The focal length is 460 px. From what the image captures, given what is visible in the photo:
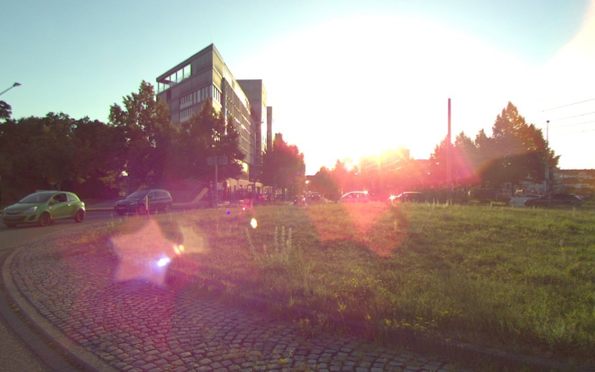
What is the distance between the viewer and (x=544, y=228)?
39.1ft

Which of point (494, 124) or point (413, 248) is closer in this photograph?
point (413, 248)

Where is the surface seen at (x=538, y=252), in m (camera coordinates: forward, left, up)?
(8.51, -4.35, -1.16)

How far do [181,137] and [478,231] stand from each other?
1746 inches

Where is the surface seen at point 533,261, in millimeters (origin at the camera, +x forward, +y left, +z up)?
(7126, -3559, -1112)

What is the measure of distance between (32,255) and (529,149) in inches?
2706

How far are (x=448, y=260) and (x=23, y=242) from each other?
11876 millimetres

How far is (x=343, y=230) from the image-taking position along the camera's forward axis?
485 inches

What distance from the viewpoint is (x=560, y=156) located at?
2708 inches

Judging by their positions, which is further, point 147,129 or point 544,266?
point 147,129

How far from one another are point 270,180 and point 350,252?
71.1 m

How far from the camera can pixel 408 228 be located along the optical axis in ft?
40.9

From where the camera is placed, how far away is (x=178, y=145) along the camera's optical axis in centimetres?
5244

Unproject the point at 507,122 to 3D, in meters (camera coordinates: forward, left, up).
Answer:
(69.61, -31.21, 9.17)

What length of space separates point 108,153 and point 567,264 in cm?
4501

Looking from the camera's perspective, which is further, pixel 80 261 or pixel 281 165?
pixel 281 165

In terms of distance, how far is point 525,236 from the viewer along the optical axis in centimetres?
1100

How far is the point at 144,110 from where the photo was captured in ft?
153

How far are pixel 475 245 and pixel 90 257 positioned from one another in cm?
780

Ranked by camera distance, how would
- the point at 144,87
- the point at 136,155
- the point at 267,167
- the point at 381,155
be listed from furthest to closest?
the point at 267,167 > the point at 381,155 > the point at 144,87 > the point at 136,155

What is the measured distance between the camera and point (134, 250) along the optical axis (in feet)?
30.2

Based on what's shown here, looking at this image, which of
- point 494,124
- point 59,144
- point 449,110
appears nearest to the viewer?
point 449,110

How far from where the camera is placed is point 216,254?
8.41 metres
